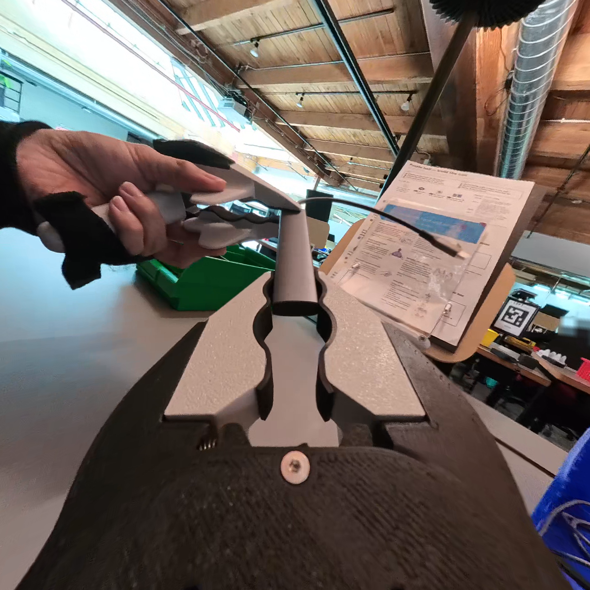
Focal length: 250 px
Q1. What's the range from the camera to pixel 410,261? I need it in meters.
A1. 0.524 m

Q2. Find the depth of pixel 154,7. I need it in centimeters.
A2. 384.2 cm

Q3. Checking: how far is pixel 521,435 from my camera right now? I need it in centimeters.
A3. 47.1 cm

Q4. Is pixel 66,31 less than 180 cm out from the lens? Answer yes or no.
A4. no

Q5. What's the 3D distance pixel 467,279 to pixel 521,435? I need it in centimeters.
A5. 31.3 cm

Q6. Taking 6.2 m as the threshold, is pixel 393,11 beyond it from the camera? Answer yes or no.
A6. no

